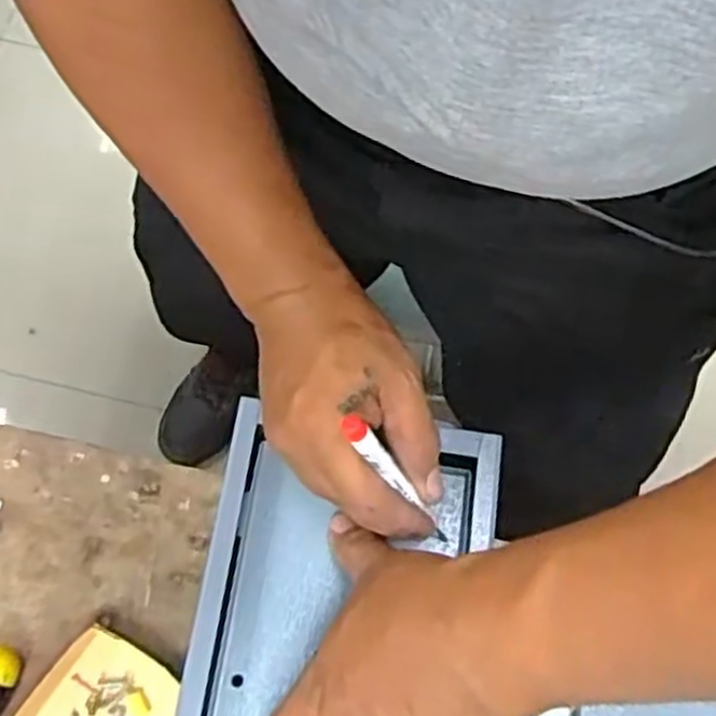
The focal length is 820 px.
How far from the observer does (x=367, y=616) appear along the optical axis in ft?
1.219

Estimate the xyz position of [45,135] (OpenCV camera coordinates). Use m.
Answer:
(-0.528, -0.380, 1.387)

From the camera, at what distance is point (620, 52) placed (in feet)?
0.746

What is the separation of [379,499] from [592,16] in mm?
243

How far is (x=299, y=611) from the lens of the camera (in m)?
0.459

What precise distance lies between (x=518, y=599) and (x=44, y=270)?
1196mm

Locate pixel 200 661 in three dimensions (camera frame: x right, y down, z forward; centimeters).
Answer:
(-8.1, 15.5, 43.6)

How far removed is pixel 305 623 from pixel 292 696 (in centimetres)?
6.6

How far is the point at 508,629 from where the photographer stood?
0.999ft

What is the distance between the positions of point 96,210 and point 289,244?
41.48 inches

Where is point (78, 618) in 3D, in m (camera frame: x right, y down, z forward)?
(-0.175, 0.162, 0.534)

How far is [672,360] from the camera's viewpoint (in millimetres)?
542

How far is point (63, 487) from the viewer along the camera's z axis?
561 millimetres

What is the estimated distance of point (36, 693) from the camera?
51.5 centimetres

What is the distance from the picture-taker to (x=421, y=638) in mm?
338

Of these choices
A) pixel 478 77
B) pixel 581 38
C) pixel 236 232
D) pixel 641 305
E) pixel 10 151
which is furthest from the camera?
pixel 10 151

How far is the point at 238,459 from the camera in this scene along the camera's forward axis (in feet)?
1.525

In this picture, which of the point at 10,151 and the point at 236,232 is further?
the point at 10,151

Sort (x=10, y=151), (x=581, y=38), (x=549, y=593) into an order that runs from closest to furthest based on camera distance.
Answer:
(x=581, y=38) < (x=549, y=593) < (x=10, y=151)

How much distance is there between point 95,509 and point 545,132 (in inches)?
16.30

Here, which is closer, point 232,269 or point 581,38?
point 581,38

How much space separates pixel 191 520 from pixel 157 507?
0.024 metres
